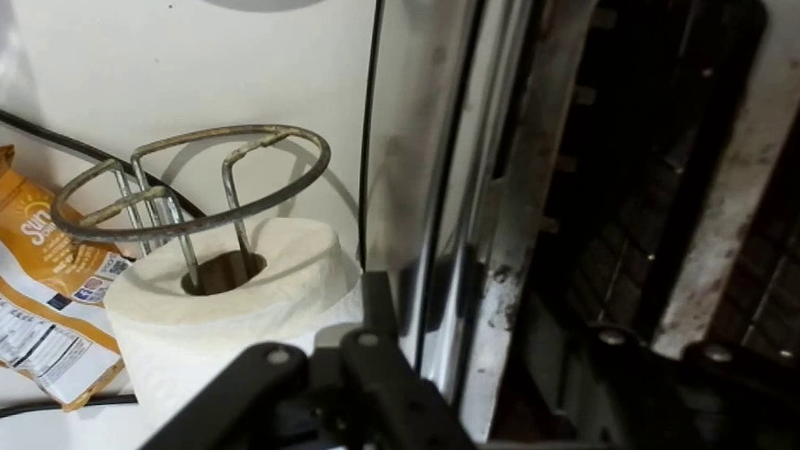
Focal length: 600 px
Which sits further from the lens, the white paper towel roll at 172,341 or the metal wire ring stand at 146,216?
Probably the metal wire ring stand.
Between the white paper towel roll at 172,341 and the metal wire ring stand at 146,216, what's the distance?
They're about 3.6 inches apart.
